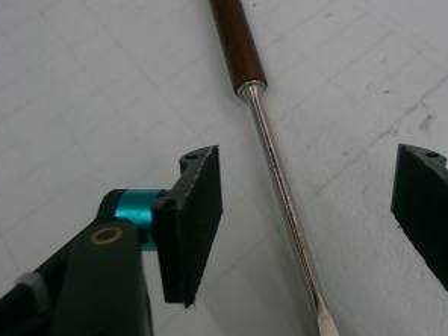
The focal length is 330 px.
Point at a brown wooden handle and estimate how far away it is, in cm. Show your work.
Pixel: (241, 59)
Endpoints: (219, 34), (248, 26)
Apparent size = sqrt((248 - 219)^2 + (34 - 26)^2) = 30 px
Actual size ≈ 1.6 cm
Distance = focal length * actual size / apparent size = 330 * 1.6 / 30 = 17.6 cm
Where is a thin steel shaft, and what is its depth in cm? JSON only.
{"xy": [253, 90], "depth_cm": 16.0}
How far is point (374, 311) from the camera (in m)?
0.127
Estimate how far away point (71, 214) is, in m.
0.148
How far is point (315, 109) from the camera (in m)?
0.164
